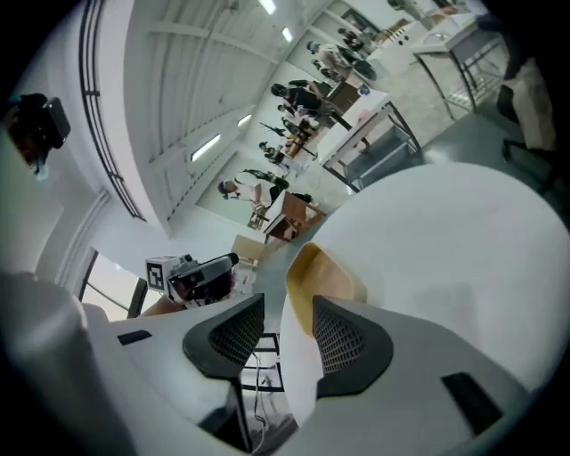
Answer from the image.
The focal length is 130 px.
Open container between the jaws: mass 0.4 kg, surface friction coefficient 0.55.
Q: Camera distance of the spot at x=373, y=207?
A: 8.6 inches
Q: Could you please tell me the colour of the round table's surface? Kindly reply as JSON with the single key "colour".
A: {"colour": "white"}
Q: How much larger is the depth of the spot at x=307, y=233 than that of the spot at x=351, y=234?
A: 56.3 inches
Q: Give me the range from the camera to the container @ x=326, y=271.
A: 10.0 inches
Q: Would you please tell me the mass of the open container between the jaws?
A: 0.4 kg
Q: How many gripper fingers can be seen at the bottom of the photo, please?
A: Two fingers.
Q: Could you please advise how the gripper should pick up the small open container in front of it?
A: Gently grip it by its sides.
